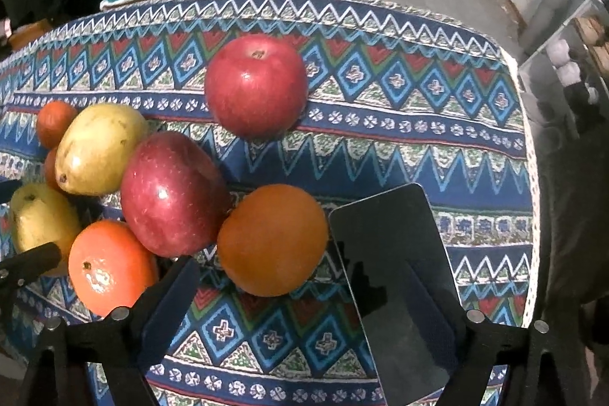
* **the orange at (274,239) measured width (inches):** 2.0
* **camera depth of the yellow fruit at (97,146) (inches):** 5.0
